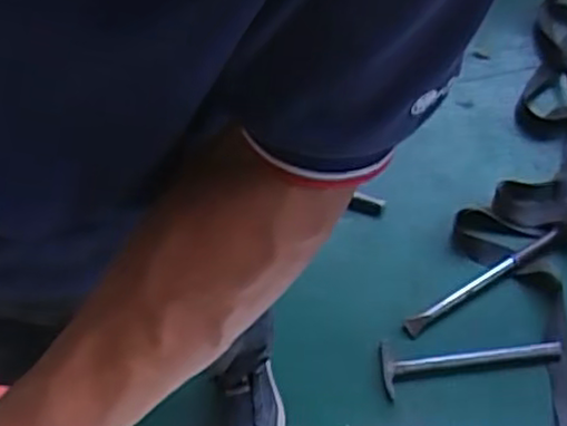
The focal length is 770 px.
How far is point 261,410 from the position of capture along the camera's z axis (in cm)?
127.1

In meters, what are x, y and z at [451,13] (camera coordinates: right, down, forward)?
(0.071, -0.084, 0.323)

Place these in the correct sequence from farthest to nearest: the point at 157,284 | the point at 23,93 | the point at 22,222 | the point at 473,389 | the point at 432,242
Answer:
the point at 432,242, the point at 473,389, the point at 22,222, the point at 157,284, the point at 23,93

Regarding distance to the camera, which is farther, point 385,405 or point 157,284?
point 385,405

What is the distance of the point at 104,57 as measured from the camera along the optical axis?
0.30 m

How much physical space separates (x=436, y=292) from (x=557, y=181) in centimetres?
35.1

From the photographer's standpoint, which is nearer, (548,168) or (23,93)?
(23,93)

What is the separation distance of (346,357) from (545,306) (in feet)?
1.21

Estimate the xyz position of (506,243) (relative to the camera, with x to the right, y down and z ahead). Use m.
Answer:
(0.415, 0.057, 1.417)

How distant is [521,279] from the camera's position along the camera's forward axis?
4.572 feet

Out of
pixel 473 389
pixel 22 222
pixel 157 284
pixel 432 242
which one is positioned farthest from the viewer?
pixel 432 242

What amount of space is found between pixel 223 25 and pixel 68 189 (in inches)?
5.50

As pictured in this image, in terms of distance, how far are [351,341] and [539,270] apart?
371mm

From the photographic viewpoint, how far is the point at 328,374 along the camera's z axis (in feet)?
4.42

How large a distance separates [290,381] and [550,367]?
45.8 cm

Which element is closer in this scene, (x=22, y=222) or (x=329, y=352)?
(x=22, y=222)

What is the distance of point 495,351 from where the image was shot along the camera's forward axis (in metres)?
1.31

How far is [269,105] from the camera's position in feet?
1.11

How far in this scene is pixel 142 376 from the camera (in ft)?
1.26

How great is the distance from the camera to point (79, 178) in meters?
0.38

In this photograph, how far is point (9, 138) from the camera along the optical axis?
34.6 cm

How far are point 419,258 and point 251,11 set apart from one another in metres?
1.17

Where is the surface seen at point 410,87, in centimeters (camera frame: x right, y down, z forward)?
(5.6, -5.5, 34.0)
